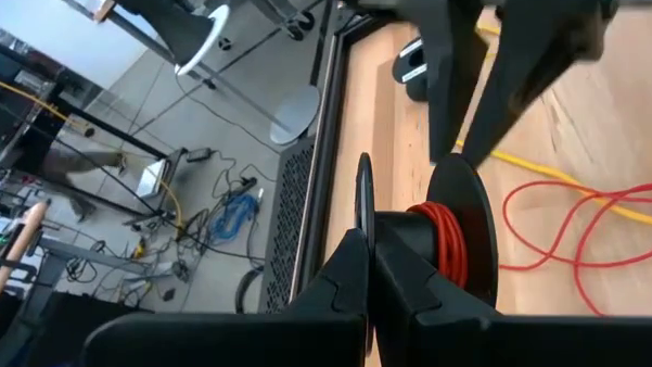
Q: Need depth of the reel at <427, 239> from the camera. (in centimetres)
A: 11
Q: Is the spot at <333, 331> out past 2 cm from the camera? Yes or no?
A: Yes
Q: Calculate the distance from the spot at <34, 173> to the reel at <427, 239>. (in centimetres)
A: 270
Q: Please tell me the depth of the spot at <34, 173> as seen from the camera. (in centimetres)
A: 214
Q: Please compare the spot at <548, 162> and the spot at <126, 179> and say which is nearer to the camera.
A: spot at <548, 162>
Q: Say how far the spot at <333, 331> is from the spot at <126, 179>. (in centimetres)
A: 352
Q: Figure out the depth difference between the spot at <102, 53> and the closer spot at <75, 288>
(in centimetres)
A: 276
